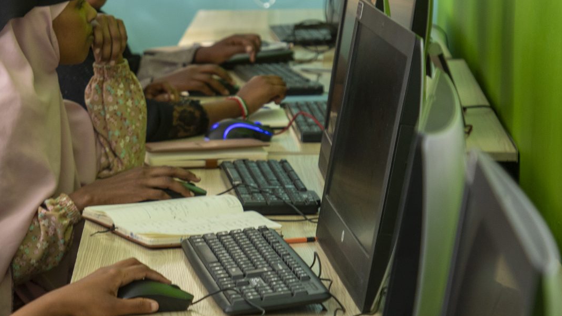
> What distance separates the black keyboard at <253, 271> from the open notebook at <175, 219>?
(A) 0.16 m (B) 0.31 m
(B)
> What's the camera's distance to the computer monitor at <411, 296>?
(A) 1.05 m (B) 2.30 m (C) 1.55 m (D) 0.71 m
(C)
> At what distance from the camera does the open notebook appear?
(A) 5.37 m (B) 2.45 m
(B)
